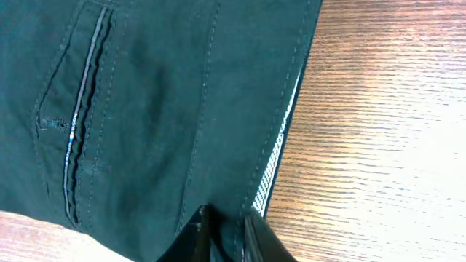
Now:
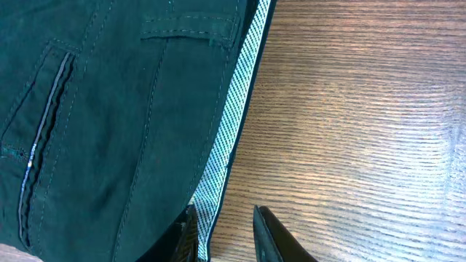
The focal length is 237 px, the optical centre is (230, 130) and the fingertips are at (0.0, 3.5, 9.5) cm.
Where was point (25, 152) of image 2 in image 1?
[66, 122]
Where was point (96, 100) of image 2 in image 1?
[142, 59]
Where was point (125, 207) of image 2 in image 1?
[188, 174]
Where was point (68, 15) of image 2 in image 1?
out of view
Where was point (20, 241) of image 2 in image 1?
[67, 218]
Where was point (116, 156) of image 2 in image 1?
[171, 120]
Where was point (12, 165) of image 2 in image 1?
[52, 137]
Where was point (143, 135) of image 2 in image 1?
[201, 95]
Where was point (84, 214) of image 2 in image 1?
[140, 183]
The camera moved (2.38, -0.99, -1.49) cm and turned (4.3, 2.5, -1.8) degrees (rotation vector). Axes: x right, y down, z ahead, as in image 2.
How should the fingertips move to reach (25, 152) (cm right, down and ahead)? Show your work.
In image 1: (66, 122)
Lens distortion: small
With the camera's turn undone = (66, 122) rotated by (-4.3, -2.5, 1.8) degrees = (50, 134)
Disparity in x = 50 - 25 = 25 px
Pixels from centre = 50 - 230 = -180 px
Depth = (focal length × move right - pixels from centre × move ahead) / disparity = (237 × 2.38 - (-180) × (-1.49)) / 25 = (564.06 - 268.2) / 25 = 295.86 / 25 = 11.8 cm
Right of the camera ≈ -10.4 cm
Down from the camera ≈ 1.1 cm
From the fingertips = (right, down, depth) - fingertips = (-10.4, 1.1, 11.8) - (0.0, 3.5, 9.5) = (-10.4, -2.4, 2.3) cm
Would the fingertips close on that exact spot? no
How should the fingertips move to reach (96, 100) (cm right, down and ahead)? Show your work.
In image 1: (142, 59)
Lens distortion: small
With the camera's turn undone = (142, 59) rotated by (-4.3, -2.5, 1.8) degrees = (134, 74)
Disparity in x = 134 - 96 = 38 px
Pixels from centre = 134 - 230 = -96 px
Depth = (focal length × move right - pixels from centre × move ahead) / disparity = (237 × 2.38 - (-96) × (-1.49)) / 38 = (564.06 - 143.04) / 38 = 421.02 / 38 = 11.1 cm
Right of the camera = (x - centre x) × depth / focal length = (96 - 230) × 11.1 / 237 = -6.3 cm
Down from the camera = (y - centre y) × depth / focal length = (100 - 130) × 11.1 / 237 = -1.4 cm
From the fingertips = (right, down, depth) - fingertips = (-6.3, -1.4, 11.1) - (0.0, 3.5, 9.5) = (-6.3, -4.9, 1.6) cm
Would the fingertips close on that exact spot? no
